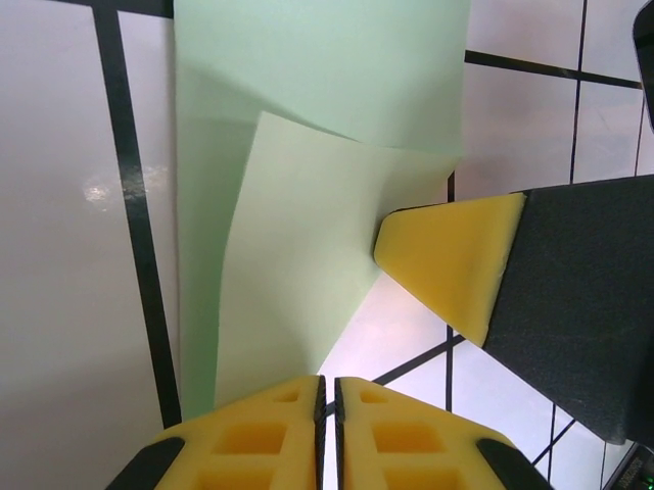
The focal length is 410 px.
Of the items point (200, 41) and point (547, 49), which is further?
point (547, 49)

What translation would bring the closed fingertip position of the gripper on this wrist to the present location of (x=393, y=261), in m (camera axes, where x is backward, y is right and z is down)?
(-0.015, 0.017, -0.030)

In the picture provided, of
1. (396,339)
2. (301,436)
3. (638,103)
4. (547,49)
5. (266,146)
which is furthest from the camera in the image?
(638,103)

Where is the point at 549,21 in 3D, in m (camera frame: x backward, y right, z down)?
(-0.162, 0.091, -0.092)

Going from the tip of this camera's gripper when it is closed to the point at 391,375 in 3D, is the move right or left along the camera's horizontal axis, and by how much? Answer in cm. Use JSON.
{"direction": "right", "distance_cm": 2.0}

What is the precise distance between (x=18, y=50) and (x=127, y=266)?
0.039 m

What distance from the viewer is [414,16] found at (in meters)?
0.115

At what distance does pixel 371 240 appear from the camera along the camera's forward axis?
4.57 inches

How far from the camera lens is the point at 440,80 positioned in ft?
0.413

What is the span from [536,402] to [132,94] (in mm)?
227

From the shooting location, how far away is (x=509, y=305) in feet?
0.283

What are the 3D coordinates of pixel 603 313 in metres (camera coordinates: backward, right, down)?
(-0.079, 0.055, 0.013)

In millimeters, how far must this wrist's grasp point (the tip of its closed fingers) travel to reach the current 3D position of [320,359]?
17

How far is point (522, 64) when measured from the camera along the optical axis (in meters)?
0.155

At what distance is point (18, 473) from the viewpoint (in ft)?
0.232

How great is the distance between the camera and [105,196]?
7.3 centimetres

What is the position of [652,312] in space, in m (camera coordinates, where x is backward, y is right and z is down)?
(-0.076, 0.062, 0.012)

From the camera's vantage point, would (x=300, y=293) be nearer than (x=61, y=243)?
No

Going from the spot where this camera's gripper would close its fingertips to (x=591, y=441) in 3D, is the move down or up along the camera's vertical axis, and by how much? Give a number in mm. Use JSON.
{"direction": "down", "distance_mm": 102}

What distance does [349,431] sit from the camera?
0.217ft

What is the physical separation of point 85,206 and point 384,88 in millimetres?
81

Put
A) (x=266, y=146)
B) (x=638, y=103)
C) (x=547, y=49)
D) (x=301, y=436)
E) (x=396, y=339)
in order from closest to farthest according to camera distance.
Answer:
(x=301, y=436) → (x=266, y=146) → (x=396, y=339) → (x=547, y=49) → (x=638, y=103)

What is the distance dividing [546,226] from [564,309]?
1.8cm

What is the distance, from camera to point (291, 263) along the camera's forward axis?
100 millimetres

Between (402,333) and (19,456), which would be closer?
(19,456)

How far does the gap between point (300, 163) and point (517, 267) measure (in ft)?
0.178

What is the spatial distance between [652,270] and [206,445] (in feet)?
0.286
